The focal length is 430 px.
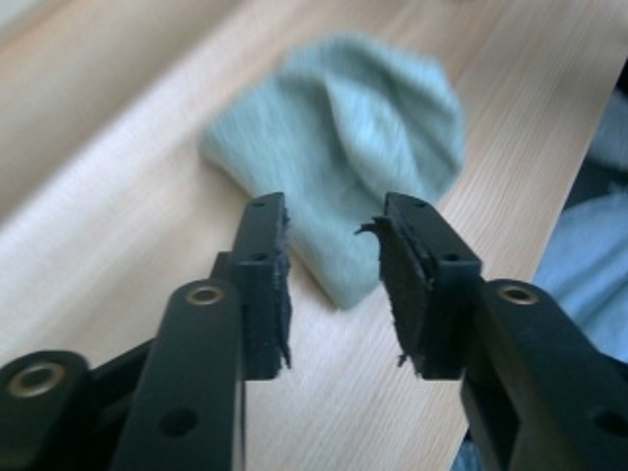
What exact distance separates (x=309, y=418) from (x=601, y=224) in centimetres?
23.6

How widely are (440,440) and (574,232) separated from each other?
179 mm

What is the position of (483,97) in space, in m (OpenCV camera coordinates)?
(0.081, -0.066, 0.204)

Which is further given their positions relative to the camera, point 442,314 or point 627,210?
point 627,210

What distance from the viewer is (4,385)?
55 mm

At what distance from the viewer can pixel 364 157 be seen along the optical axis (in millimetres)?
152

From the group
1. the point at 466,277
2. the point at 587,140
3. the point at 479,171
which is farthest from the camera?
the point at 587,140

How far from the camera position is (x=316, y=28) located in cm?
17.8

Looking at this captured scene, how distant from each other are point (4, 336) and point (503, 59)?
0.237m

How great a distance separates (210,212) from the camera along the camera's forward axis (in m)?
0.145

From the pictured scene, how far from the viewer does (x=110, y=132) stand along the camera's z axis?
139 millimetres

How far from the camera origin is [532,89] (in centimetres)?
21.7

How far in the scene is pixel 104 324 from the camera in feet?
0.415

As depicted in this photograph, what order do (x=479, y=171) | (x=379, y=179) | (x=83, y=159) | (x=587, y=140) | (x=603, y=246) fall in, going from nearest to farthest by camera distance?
1. (x=83, y=159)
2. (x=379, y=179)
3. (x=479, y=171)
4. (x=587, y=140)
5. (x=603, y=246)

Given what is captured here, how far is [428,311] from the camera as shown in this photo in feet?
0.259

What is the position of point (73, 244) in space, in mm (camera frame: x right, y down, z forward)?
(-73, 3, 128)

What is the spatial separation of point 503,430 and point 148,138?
5.16 inches

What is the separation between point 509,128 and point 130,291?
0.595ft

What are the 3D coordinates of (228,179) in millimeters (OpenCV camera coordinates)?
(-30, -20, 149)

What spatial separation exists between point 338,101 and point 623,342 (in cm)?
22.6

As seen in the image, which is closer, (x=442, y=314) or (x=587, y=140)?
(x=442, y=314)

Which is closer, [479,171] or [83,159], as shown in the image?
[83,159]

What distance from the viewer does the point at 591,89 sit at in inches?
9.25
